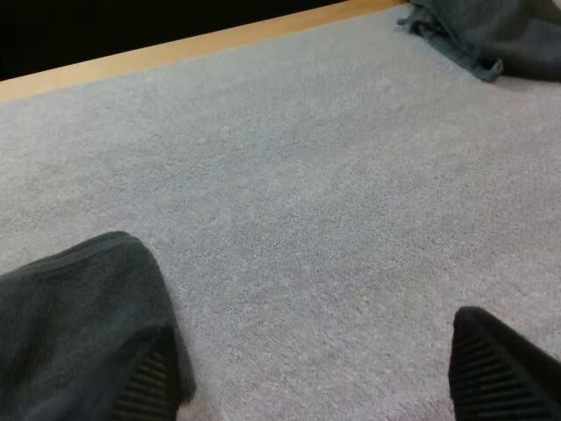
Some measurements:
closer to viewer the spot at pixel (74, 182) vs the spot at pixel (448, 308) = the spot at pixel (448, 308)
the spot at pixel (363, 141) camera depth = 51.4 centimeters
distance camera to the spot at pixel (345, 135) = 52.3 centimeters
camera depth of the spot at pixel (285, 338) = 36.6 centimeters
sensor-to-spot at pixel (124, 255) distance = 39.3 centimeters
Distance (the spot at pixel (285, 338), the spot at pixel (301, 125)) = 24.7 centimeters
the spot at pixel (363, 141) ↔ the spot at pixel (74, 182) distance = 27.3 centimeters
